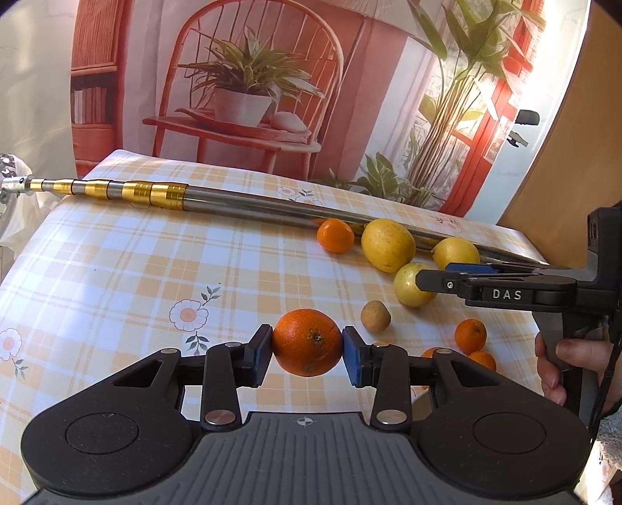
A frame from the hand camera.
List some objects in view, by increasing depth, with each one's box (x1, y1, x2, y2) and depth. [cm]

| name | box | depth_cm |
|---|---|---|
| yellow fruit | [393, 263, 437, 308] | 26.9 |
| yellow fruit | [361, 219, 416, 273] | 28.5 |
| metal pole | [0, 176, 546, 266] | 28.7 |
| yellow fruit | [432, 237, 480, 270] | 31.5 |
| tall green plant | [407, 0, 545, 190] | 46.0 |
| red wooden chair | [143, 0, 344, 180] | 47.6 |
| potted green plant | [179, 27, 323, 126] | 56.3 |

